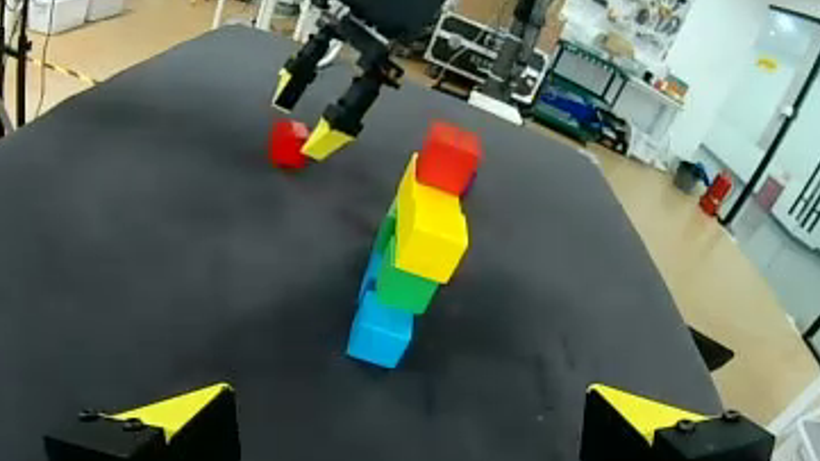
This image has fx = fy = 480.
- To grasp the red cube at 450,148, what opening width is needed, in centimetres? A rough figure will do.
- approximately 3 cm
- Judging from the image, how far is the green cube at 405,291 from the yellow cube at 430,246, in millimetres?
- approximately 35 mm
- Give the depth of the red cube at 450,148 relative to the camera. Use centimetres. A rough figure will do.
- approximately 28 cm
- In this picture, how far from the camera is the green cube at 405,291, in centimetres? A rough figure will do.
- approximately 27 cm
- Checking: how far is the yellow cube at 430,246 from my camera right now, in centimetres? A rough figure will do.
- approximately 25 cm
